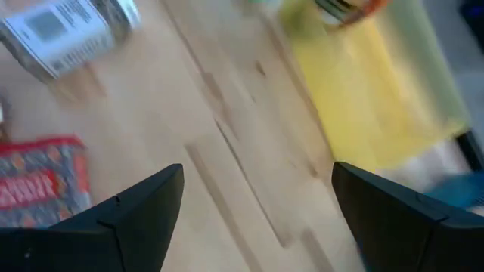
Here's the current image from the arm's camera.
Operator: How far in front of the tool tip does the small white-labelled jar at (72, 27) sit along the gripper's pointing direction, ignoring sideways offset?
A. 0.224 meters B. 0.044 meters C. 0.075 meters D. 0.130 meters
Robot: D.
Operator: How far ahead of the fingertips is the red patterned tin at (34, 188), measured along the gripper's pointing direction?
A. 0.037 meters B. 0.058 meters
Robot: B.
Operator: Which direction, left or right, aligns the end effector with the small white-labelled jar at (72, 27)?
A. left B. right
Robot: A.
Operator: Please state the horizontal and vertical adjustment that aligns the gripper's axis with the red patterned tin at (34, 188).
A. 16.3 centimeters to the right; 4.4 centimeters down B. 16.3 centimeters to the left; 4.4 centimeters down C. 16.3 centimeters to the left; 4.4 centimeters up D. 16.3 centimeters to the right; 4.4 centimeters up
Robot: B.
